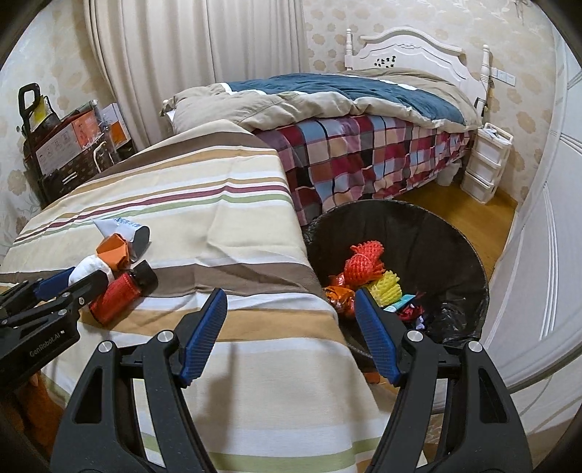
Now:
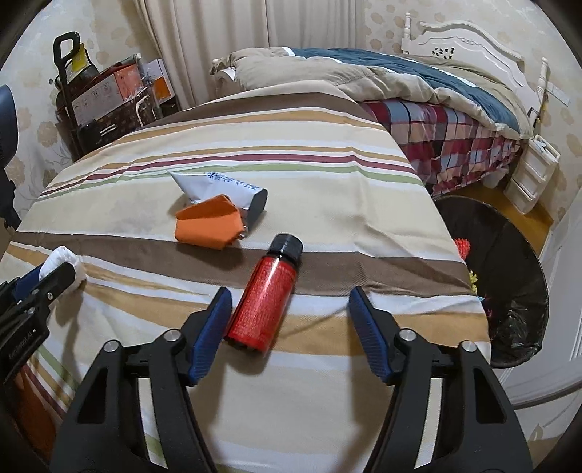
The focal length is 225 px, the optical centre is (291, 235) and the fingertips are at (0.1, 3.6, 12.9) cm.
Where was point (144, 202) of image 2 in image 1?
[82, 243]
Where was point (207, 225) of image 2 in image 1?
[109, 255]
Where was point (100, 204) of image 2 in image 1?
[56, 246]
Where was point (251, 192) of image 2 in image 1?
[134, 229]
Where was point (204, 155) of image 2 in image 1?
[127, 202]
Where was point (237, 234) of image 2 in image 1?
[123, 259]
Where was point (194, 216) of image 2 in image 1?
[104, 250]
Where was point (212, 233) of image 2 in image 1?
[110, 259]
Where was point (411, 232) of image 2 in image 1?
[247, 243]
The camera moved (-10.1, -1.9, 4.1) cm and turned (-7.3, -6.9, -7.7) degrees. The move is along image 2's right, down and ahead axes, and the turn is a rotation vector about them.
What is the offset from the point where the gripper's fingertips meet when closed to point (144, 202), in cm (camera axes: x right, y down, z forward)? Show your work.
Match in image 1: (82, 243)
Lens distortion: too large to triangulate
Estimated depth ~ 19.7 cm
Right of the camera ~ -15.4 cm
Down from the camera ~ -3.4 cm
From the fingertips = (right, down, depth) - fingertips = (-15.4, -3.4, 19.7) - (0.1, 3.6, 12.9) = (-15.5, -7.0, 6.8) cm
Is that point where the fingertips would close? no
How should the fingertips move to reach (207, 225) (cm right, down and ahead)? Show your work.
Match in image 1: (109, 255)
Lens distortion: too large to triangulate
Estimated depth ~ 14.5 cm
Right of the camera ~ -5.7 cm
Down from the camera ~ -0.7 cm
From the fingertips = (right, down, depth) - fingertips = (-5.7, -0.7, 14.5) - (0.1, 3.6, 12.9) = (-5.8, -4.3, 1.6) cm
Is that point where the fingertips would close? no
